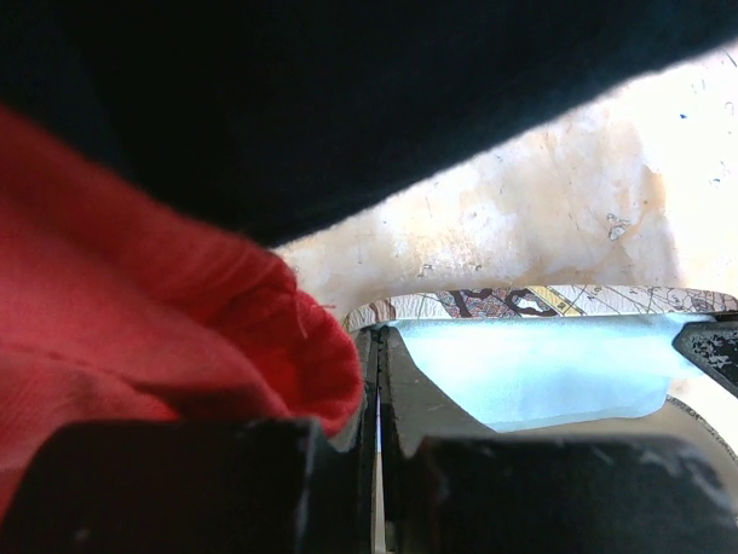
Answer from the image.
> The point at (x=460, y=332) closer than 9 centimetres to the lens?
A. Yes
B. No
B
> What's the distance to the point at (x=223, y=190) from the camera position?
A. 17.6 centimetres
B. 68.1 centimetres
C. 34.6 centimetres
A
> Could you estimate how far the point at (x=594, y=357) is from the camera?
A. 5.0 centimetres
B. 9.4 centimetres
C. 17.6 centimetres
C
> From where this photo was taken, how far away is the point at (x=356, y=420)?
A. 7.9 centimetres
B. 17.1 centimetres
A
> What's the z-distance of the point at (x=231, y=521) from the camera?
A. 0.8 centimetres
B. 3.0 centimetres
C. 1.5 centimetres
B
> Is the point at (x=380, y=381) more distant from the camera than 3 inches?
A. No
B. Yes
B
